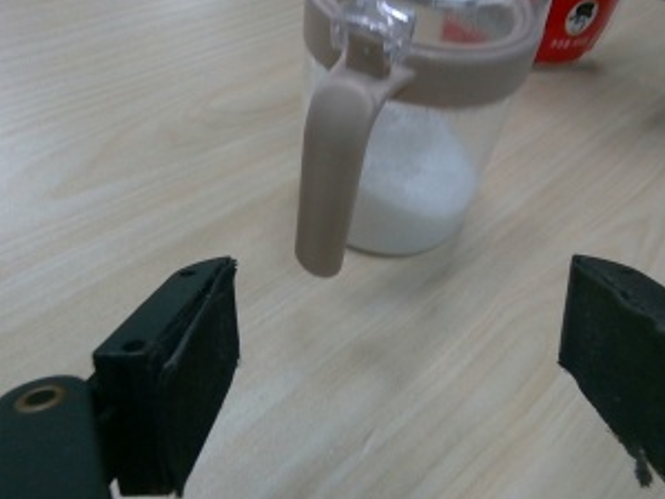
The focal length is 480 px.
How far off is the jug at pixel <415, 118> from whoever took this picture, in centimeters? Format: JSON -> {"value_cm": 15.0}
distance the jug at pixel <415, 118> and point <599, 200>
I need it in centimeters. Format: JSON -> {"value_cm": 14.7}
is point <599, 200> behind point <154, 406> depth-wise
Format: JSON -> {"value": true}
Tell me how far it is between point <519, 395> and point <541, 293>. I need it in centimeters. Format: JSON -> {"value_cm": 5.1}
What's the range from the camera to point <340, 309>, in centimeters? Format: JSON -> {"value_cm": 18.6}
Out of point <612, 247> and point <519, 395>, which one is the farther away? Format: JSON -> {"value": "point <612, 247>"}
